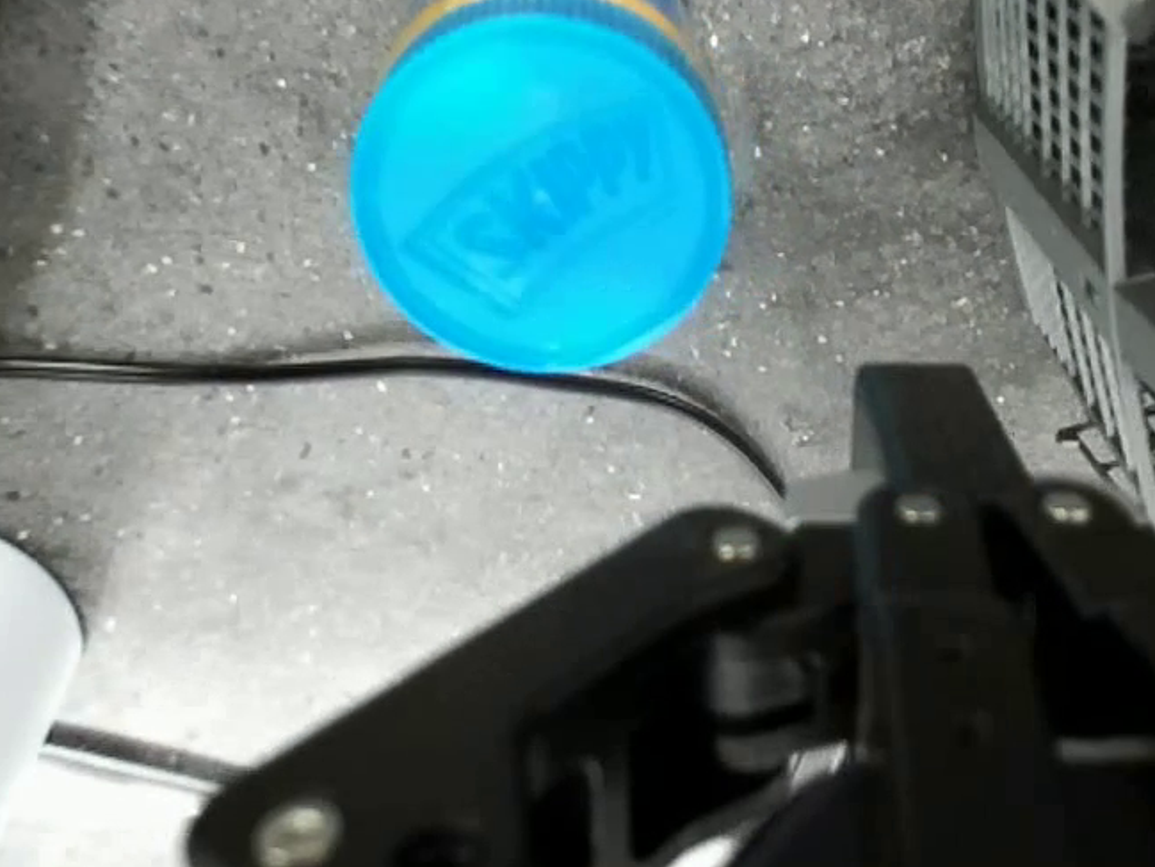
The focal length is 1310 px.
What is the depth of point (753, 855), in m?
0.09
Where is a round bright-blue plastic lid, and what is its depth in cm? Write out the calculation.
Position in the image: (541, 175)
Edges: (351, 186), (732, 186)
Span in the image = 732 − 351 = 381 px
Real span ≈ 7.2 cm
Distance from the camera = focal length × real span ÷ span in the image = 1310 × 7.2 ÷ 381 = 24.8 cm
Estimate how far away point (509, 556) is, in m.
0.45
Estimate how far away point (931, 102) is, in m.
0.38
